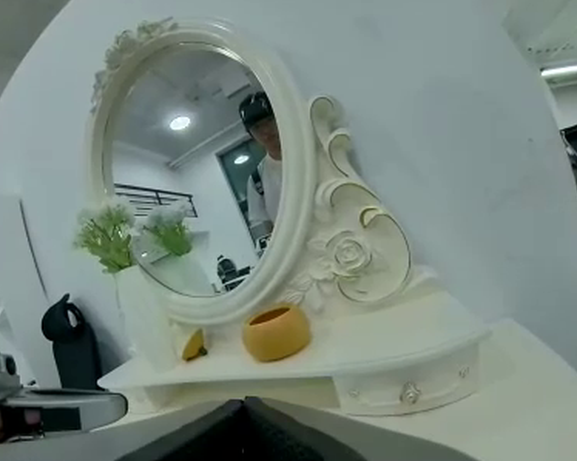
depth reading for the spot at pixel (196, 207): 48.7 centimetres.
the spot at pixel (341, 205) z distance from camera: 34.3 centimetres.
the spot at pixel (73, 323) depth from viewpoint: 65.0 centimetres.
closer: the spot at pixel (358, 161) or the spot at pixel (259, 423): The spot at pixel (259, 423).
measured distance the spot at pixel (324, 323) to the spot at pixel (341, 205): 18.2 centimetres.
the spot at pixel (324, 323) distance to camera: 35.2 centimetres.
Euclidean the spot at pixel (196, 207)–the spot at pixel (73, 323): 79.5 centimetres.
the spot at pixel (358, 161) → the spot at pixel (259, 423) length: 36.1 centimetres.
